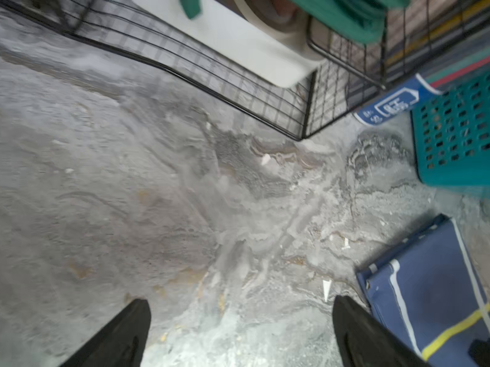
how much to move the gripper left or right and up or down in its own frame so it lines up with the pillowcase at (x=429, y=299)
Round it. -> 21 centimetres right and 12 centimetres down
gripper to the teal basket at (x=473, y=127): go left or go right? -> right
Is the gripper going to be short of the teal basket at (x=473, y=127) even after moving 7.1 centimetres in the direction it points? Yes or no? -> yes
